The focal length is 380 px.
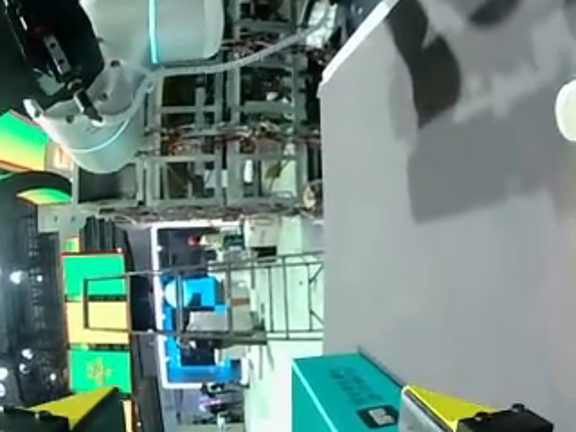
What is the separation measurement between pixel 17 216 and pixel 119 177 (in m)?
4.31

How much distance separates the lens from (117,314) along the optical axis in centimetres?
233.4

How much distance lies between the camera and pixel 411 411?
0.09 m

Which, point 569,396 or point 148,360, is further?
point 148,360

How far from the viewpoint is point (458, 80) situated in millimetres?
404

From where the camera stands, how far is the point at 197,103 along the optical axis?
234.4cm

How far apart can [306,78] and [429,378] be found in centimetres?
256.9

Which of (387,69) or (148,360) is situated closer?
(387,69)

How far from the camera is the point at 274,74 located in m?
2.66

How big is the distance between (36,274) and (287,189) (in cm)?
508.8

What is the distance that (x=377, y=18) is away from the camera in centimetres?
61.7

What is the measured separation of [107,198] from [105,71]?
6.819 ft

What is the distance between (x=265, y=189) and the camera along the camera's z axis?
9.309 feet

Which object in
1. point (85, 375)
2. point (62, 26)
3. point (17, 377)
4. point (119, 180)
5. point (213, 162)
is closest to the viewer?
point (62, 26)

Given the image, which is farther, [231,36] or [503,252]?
[231,36]

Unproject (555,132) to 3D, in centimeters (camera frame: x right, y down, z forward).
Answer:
(23.1, -7.9, 26.6)

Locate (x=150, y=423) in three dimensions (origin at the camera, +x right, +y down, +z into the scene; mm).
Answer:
(-2449, 3630, 5699)

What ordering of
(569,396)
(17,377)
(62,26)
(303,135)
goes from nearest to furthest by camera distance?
(62,26), (569,396), (303,135), (17,377)

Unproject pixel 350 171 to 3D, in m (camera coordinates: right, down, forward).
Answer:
(0.128, -0.092, 0.781)

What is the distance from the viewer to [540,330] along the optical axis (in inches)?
10.95

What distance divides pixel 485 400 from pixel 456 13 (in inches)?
17.76

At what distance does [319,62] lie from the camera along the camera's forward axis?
2735mm

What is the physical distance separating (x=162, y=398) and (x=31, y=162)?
4570mm
